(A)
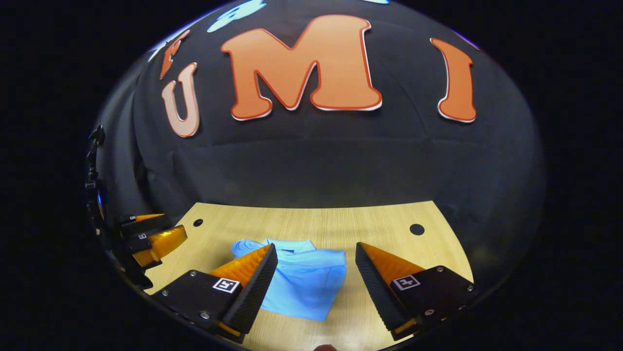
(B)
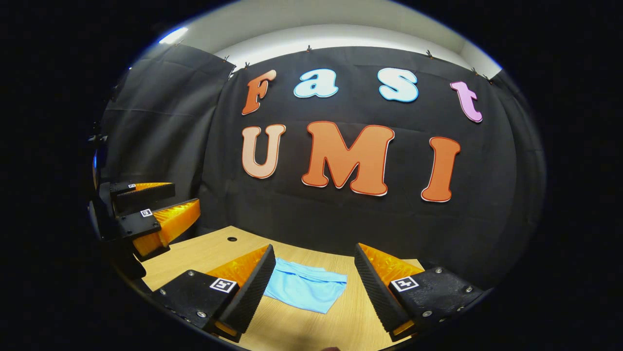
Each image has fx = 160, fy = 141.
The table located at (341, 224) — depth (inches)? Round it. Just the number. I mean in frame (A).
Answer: 17
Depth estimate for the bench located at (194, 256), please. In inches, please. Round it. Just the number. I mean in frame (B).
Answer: 16
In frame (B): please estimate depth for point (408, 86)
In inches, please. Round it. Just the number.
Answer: 18
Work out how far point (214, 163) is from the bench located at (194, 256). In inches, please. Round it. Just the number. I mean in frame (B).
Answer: 22
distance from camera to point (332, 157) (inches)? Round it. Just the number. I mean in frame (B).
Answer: 23
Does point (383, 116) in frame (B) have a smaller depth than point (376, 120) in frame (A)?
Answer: no
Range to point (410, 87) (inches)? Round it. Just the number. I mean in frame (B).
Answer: 18
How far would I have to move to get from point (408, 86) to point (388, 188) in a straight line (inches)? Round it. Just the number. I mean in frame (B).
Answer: 20
